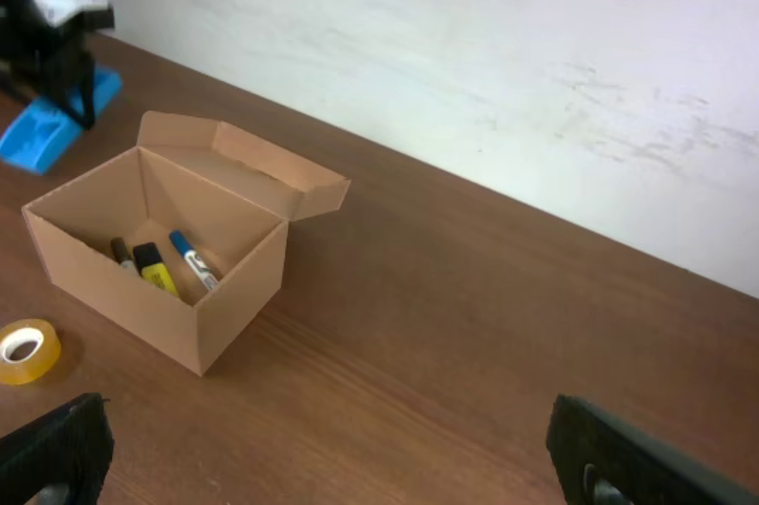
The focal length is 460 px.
Query: Is the fingertip distance to the blue-capped marker shorter than 110cm? Reply YES or NO.
Result: YES.
Query: Sideways move to line up with the yellow tape roll, please.
Result: About 26.8cm left, I think.
Query: With 40cm more along my pointing direction, would I still be short of the yellow tape roll? Reply YES or NO.
Result: NO.
